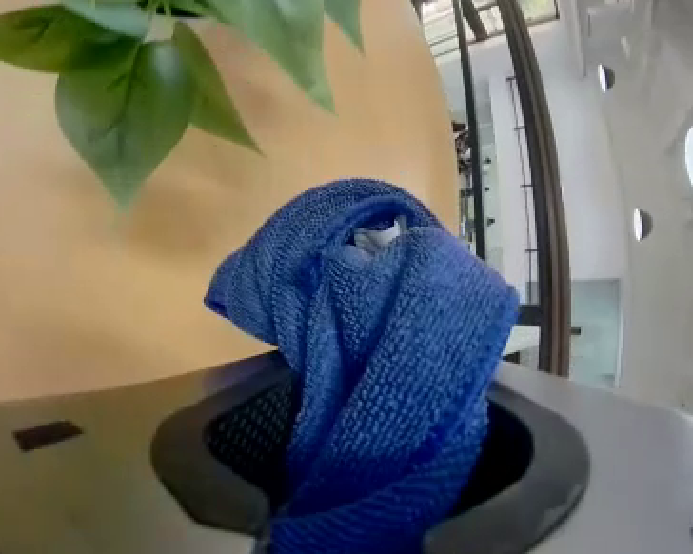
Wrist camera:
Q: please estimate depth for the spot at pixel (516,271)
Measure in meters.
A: Estimated at 5.788 meters.
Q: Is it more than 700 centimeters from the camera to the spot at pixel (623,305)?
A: nope
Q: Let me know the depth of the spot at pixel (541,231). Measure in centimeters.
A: The spot at pixel (541,231) sits about 64.9 centimeters away.
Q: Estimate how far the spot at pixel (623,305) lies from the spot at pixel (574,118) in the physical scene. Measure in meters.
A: The distance is about 3.951 meters.
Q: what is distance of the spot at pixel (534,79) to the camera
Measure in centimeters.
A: It's about 60.6 centimeters away.
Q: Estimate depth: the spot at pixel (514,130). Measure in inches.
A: Around 207.6 inches.
